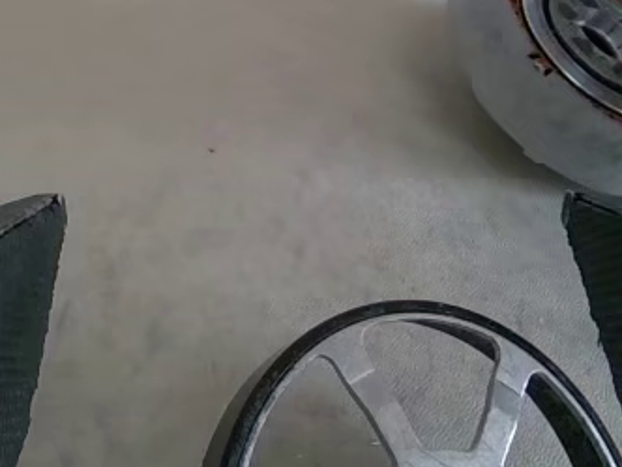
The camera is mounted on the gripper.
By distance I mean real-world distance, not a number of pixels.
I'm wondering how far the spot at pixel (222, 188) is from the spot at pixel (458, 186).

Approx. 70 millimeters.

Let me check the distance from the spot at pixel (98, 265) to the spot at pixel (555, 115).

Approx. 134 millimeters.

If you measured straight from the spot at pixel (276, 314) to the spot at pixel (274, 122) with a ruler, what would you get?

Approx. 61 millimeters.

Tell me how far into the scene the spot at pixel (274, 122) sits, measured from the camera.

Approx. 208 millimeters.

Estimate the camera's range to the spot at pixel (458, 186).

Approx. 216 millimeters.

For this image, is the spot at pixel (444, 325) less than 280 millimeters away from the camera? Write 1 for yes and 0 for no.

1

